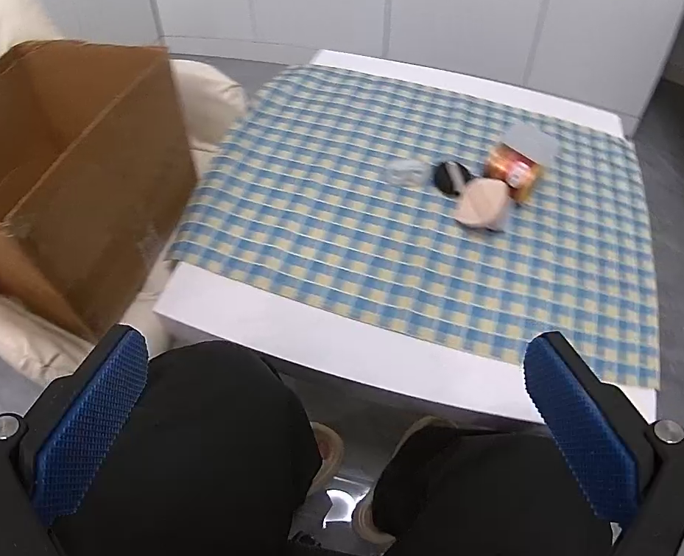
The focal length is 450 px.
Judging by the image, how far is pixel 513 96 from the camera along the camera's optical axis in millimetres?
650

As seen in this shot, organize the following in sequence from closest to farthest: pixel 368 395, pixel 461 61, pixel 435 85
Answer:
pixel 368 395 → pixel 435 85 → pixel 461 61

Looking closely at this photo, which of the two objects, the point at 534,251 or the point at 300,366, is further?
the point at 534,251

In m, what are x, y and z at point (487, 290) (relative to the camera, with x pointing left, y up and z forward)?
(-0.153, -0.016, 0.467)

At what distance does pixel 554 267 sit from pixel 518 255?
4.6 centimetres

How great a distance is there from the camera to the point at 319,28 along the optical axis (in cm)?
129.8

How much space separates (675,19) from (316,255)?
127.2 centimetres

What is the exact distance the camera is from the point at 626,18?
95.5 centimetres

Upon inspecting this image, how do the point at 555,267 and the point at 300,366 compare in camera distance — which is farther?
the point at 555,267

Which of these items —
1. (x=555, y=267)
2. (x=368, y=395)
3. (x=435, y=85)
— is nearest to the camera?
(x=368, y=395)

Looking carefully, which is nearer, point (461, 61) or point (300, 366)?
point (300, 366)

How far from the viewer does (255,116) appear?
0.616 m

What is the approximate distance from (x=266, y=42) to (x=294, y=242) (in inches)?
46.98

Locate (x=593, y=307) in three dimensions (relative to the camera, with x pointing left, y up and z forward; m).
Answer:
(-0.276, -0.042, 0.450)

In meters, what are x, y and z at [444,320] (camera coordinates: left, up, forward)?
(-0.102, -0.044, 0.449)

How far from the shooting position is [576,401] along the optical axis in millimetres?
86

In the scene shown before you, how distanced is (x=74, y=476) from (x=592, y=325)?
1.594ft

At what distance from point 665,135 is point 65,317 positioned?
178.8 centimetres

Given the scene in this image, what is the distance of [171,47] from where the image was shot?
150.4cm

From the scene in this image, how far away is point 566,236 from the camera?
0.502m

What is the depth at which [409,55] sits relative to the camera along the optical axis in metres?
1.299

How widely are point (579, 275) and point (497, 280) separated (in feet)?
0.340

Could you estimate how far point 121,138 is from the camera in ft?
1.292
